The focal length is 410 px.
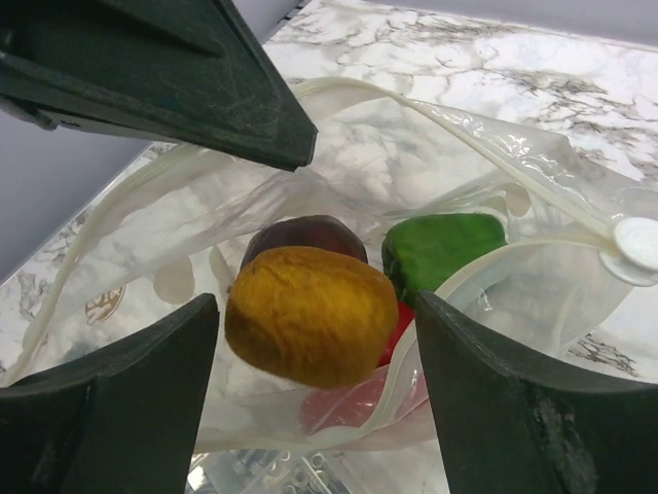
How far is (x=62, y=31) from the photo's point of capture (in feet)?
0.309

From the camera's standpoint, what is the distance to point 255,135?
0.110m

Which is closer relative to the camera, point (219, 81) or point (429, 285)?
point (219, 81)

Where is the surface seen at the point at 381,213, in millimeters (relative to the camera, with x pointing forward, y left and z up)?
(378, -47, 33)

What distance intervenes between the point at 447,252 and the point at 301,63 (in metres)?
0.383

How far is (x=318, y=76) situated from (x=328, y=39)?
0.253ft

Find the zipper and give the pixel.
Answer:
[468, 281]

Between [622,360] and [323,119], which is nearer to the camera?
[622,360]

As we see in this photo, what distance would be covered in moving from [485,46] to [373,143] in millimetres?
189

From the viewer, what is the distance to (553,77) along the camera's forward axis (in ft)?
1.375

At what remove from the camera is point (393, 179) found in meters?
0.398

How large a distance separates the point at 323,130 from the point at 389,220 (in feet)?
0.505

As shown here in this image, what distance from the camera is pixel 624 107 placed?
0.379m

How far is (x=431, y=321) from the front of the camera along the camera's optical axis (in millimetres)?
124

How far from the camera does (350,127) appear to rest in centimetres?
45.0

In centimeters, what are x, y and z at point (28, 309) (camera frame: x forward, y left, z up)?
(42.4, 32.3, -6.4)

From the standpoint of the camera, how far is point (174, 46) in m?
0.102

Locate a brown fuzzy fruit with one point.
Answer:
(311, 314)

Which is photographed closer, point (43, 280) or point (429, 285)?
point (429, 285)
